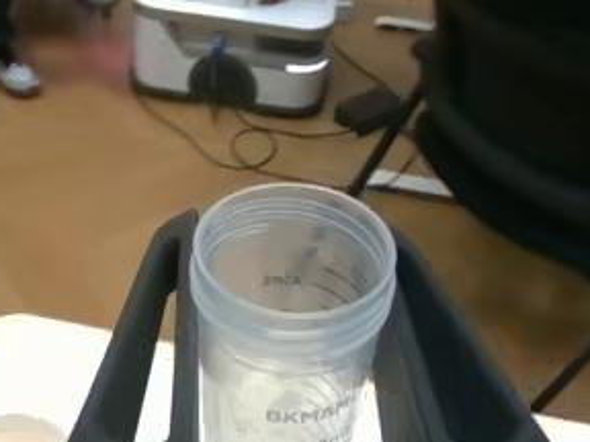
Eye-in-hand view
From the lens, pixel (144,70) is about 193.2 centimeters away.
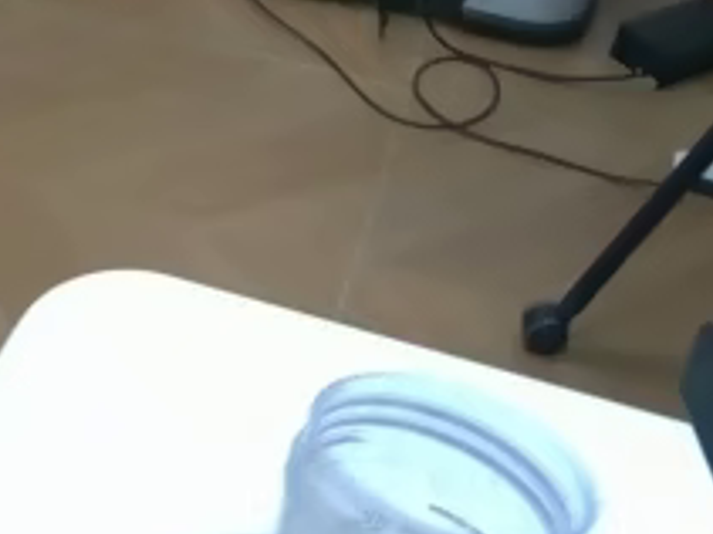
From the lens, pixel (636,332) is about 136.4 centimeters away.
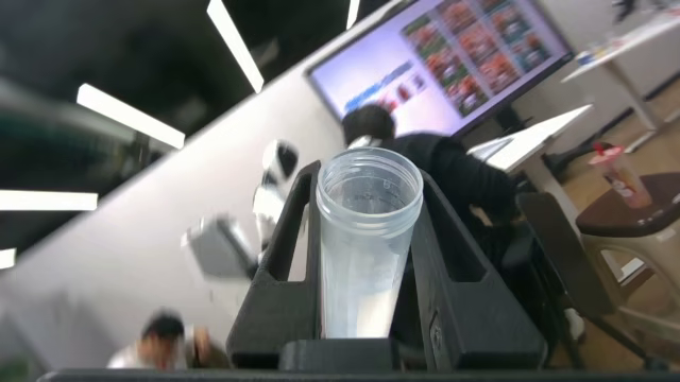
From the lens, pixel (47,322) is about 252.3 centimeters away.
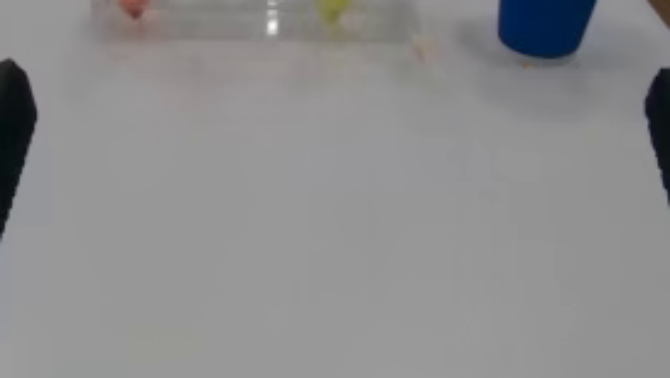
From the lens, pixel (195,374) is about 35.9 centimeters away.
